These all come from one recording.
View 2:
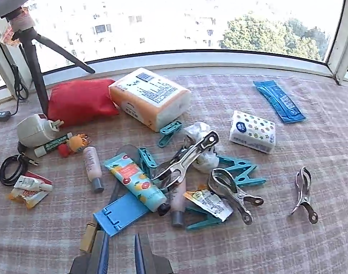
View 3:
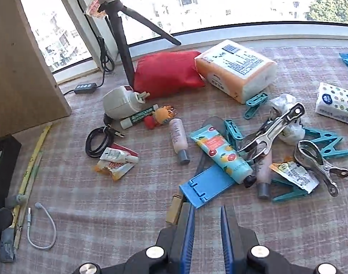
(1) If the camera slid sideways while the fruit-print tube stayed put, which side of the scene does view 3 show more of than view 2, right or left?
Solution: left
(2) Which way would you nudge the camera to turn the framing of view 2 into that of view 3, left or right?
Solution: left
